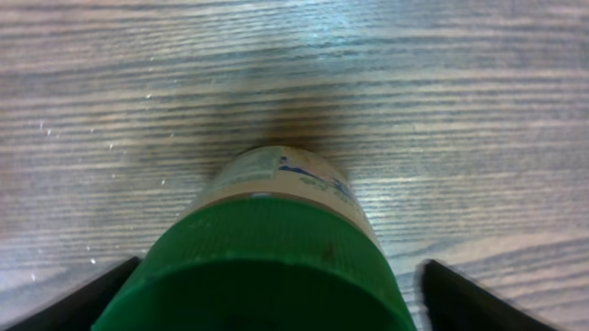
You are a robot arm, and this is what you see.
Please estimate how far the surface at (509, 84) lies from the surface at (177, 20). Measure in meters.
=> Roughly 0.136 m.
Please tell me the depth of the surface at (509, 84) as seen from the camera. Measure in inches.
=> Roughly 4.8 in.
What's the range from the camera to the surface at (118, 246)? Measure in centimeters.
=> Roughly 14.0 cm.
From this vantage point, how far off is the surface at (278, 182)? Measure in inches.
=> Roughly 3.2 in.
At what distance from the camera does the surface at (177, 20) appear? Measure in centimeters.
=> Roughly 11.6 cm.
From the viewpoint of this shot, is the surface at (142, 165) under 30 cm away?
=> Yep.
